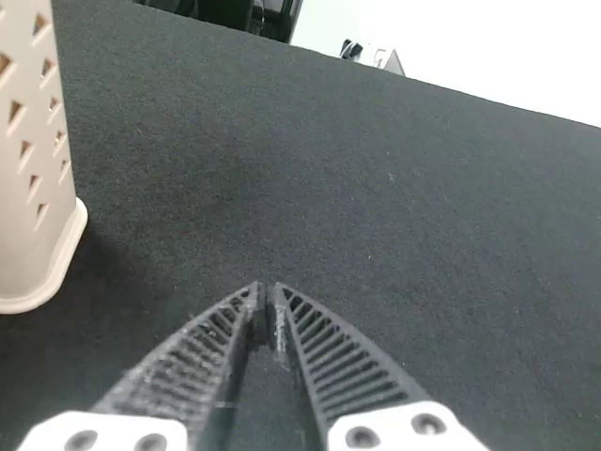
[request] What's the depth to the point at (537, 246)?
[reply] Approximately 31.9cm
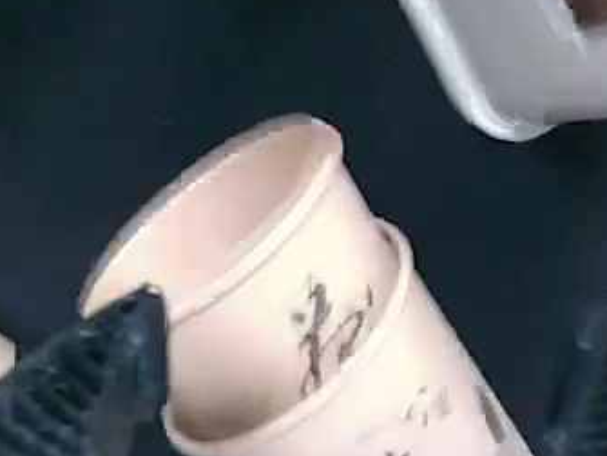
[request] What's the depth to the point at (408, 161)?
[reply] Approximately 25.8cm
